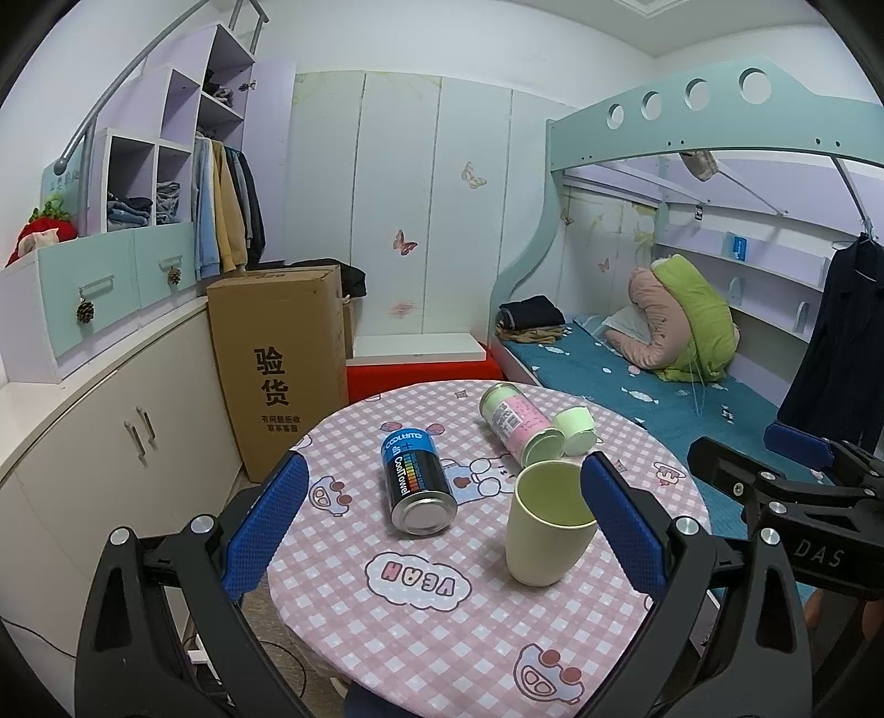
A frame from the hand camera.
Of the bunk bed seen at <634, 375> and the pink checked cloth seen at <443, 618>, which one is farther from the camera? the bunk bed
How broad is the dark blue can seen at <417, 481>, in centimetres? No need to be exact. about 6 centimetres
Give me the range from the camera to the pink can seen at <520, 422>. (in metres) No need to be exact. about 0.42 metres
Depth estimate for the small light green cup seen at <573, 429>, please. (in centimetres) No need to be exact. about 43 centimetres
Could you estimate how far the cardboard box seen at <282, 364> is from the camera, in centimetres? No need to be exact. about 108 centimetres
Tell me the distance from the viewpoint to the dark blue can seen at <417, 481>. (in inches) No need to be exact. about 12 inches
